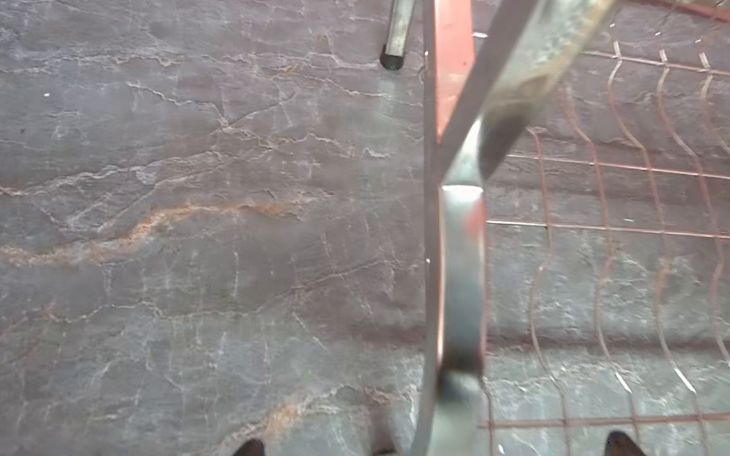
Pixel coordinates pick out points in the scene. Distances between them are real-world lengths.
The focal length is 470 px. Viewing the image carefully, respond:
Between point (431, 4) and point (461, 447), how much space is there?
0.118 meters

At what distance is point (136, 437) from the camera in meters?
0.229

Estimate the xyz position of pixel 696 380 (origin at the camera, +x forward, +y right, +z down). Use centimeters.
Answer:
(26.0, 19.7, 8.5)

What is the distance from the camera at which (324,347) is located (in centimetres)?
24.8

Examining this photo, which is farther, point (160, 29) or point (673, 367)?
point (160, 29)

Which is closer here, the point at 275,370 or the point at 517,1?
the point at 517,1

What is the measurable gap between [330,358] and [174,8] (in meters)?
0.224

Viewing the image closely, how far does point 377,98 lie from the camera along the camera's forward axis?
0.302 m

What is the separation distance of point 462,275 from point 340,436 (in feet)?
0.499

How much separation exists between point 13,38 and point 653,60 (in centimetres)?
42.8

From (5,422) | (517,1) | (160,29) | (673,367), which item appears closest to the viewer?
(517,1)

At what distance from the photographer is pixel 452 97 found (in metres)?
0.124

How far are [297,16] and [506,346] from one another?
0.779 ft

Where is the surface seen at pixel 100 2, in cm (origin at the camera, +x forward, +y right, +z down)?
(30.4, -15.7, -12.9)

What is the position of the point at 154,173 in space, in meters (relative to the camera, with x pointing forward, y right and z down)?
(0.270, -0.110, -0.028)

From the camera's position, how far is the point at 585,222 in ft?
0.944

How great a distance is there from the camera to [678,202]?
0.301 meters

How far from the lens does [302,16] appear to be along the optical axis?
1.043 feet

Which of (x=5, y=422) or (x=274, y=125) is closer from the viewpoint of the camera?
(x=5, y=422)

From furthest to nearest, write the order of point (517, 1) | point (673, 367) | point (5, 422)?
1. point (673, 367)
2. point (5, 422)
3. point (517, 1)

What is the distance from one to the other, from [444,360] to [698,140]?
33.0 centimetres

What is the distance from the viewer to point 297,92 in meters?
0.297

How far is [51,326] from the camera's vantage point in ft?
0.789
